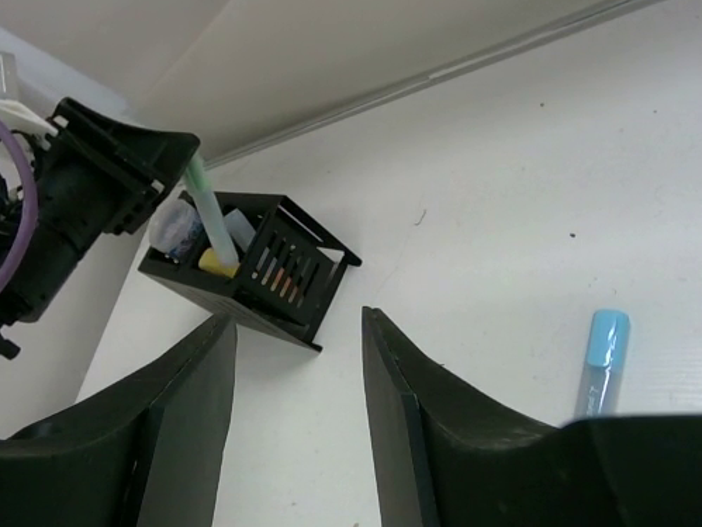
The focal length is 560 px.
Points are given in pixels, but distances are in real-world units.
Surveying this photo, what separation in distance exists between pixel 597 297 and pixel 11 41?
0.894 metres

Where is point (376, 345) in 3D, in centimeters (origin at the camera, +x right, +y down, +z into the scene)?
(0.5, 1.7, 11.5)

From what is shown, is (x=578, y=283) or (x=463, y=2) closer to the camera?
(x=578, y=283)

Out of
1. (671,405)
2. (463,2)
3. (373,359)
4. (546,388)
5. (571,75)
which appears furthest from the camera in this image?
(463,2)

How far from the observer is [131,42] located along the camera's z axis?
0.782m

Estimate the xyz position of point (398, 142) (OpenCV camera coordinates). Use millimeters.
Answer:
(56, -143, 656)

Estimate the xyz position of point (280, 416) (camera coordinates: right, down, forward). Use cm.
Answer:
(-7.0, 15.2, 55.3)

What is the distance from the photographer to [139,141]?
40.9cm

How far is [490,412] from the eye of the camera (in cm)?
8.1

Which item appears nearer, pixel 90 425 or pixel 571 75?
pixel 90 425

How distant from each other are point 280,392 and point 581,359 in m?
0.292

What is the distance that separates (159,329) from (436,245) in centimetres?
42.4

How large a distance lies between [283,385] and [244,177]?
1.234 ft

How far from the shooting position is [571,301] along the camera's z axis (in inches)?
17.27

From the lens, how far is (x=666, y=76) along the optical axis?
1.607 ft

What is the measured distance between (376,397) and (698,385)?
0.338 meters

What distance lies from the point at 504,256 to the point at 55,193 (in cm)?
36.0

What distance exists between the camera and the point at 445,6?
2.070 ft

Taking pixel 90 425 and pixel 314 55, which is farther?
pixel 314 55

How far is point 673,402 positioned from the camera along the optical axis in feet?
1.203

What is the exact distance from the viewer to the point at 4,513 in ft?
0.146

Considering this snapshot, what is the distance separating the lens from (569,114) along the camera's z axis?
0.531 meters

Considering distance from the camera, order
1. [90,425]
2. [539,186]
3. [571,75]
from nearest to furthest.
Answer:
[90,425]
[539,186]
[571,75]
